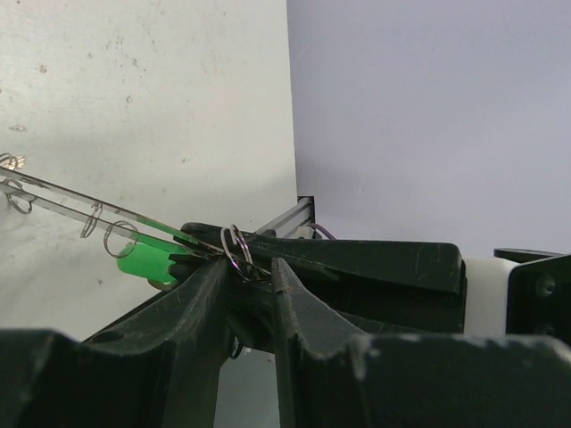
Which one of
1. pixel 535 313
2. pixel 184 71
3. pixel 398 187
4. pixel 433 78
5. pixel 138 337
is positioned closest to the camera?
pixel 138 337

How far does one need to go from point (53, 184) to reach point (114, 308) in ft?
0.371

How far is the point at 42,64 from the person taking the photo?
0.241m

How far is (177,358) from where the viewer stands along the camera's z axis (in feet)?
0.205

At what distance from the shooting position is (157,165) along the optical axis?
350 millimetres

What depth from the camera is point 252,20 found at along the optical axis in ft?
1.724

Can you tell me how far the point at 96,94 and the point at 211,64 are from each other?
0.175m

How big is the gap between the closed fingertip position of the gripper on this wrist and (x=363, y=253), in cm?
5.6

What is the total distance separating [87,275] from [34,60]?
0.151 metres

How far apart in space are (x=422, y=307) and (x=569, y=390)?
0.153 metres

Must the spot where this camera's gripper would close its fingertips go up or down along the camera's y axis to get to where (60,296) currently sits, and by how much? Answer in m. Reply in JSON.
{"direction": "down", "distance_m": 0.039}

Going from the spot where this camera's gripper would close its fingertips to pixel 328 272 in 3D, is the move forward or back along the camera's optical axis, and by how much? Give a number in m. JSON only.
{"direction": "forward", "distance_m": 0.024}

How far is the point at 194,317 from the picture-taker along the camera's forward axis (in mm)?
83

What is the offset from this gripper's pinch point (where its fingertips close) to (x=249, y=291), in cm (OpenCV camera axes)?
(-0.1, 1.3, 0.8)

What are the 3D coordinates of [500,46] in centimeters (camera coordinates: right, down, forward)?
(33.5, -26.1, 62.0)

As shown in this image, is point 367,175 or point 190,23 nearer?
point 190,23

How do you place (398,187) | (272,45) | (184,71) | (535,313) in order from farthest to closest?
(398,187) → (272,45) → (184,71) → (535,313)

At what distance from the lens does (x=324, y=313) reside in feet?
0.294

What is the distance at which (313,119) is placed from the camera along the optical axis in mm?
741

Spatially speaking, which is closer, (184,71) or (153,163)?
(153,163)

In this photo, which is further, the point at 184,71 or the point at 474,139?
the point at 474,139

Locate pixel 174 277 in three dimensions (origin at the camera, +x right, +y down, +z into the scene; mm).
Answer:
(-45, 26, 154)

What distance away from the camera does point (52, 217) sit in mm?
250

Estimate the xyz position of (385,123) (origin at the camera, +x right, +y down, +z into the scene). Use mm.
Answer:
(178, -161, 701)

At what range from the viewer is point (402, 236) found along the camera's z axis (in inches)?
28.89

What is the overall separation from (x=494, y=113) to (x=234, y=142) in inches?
17.24
